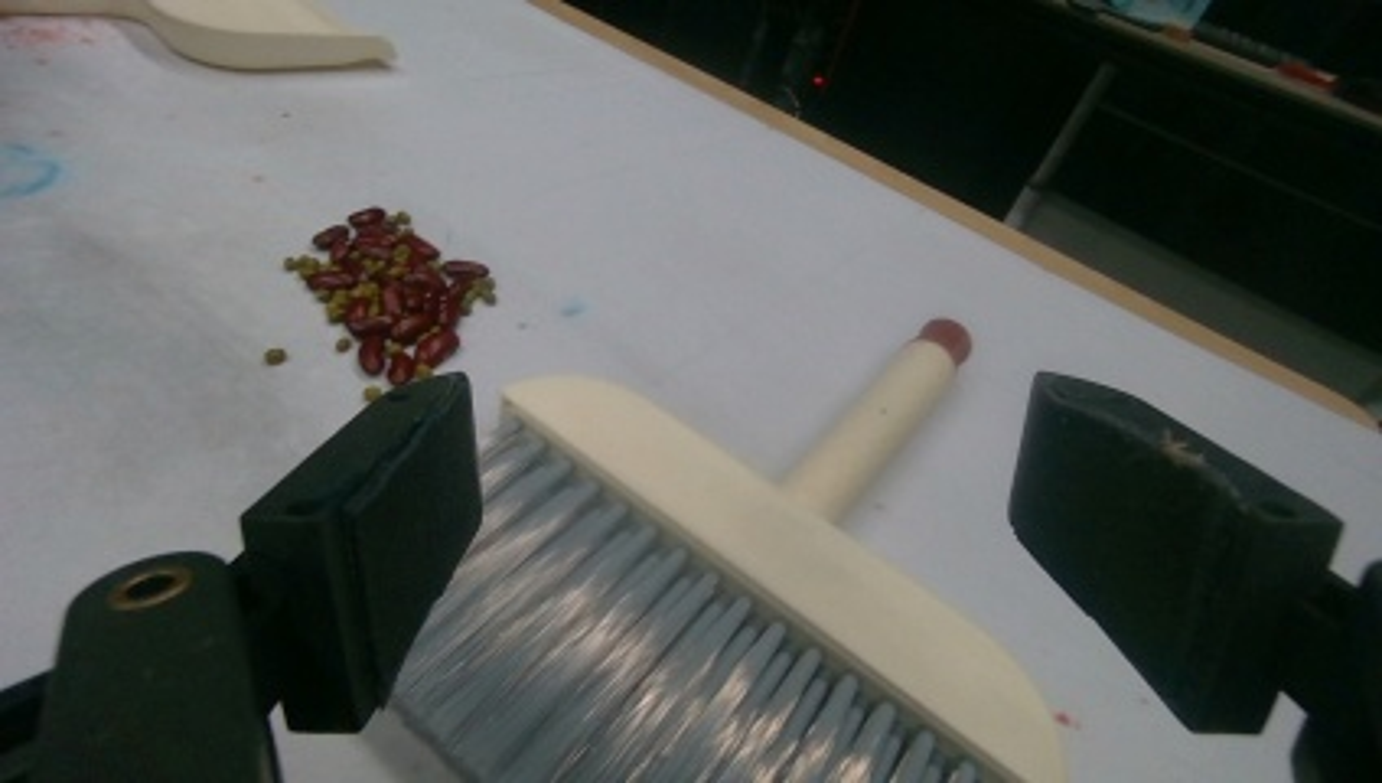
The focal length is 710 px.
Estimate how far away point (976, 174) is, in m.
1.663
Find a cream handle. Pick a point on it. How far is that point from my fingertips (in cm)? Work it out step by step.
Where the fingertips would meet: at (745, 432), depth ≈ 11.2 cm
Cream handle: at (865, 432), depth ≈ 22.0 cm
Ahead = object depth - fingertip depth = 22.0 - 11.2 = 10.8 cm
Right of the fingertips ≈ 4.6 cm
Down from the fingertips ≈ 0.6 cm
Straight-line distance = √(ahead² + right² + down²) = √(10.8² + 4.6² + 0.6²) = 11.8 cm
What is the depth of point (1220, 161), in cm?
134.0
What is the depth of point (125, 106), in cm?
29.5
